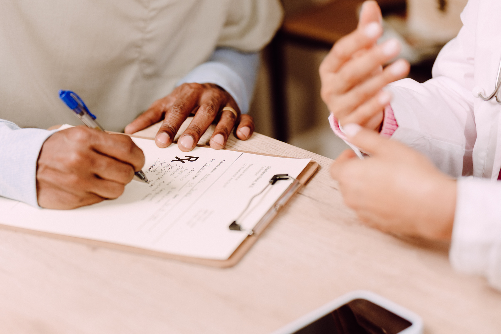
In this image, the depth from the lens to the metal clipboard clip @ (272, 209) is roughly 53.4 cm.
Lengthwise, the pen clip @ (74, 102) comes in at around 4.7 cm.
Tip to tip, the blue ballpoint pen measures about 13.7 cm.
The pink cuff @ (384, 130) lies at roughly 57.1 cm from the camera.
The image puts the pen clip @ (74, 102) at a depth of 59.0 cm.
